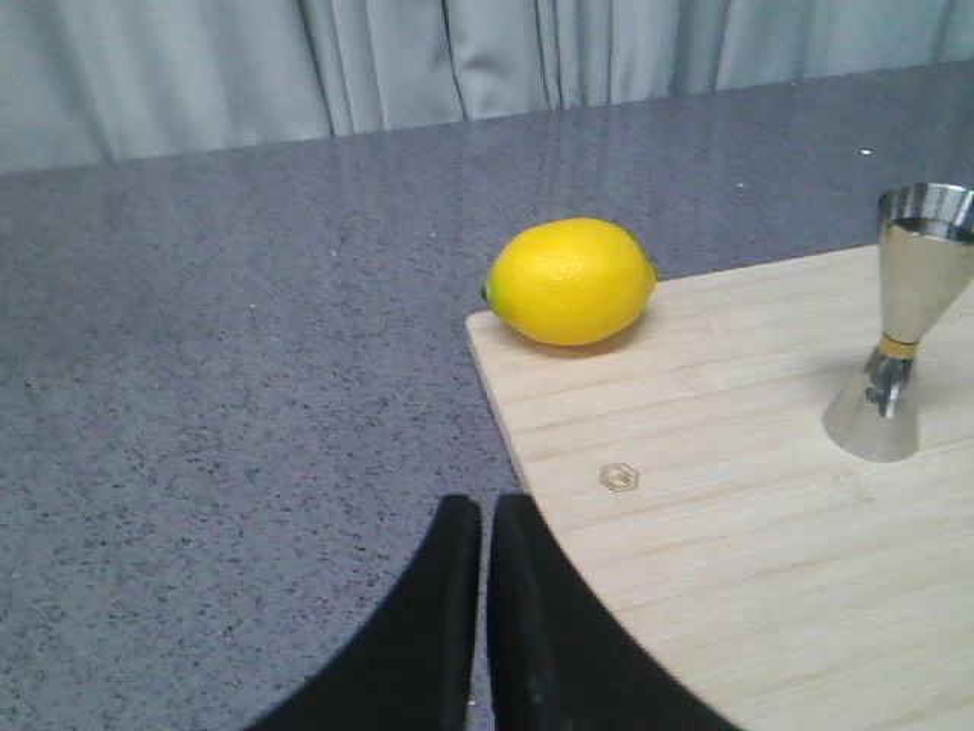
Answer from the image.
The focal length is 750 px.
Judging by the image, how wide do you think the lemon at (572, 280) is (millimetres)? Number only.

76

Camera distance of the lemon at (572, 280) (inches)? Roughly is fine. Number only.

14

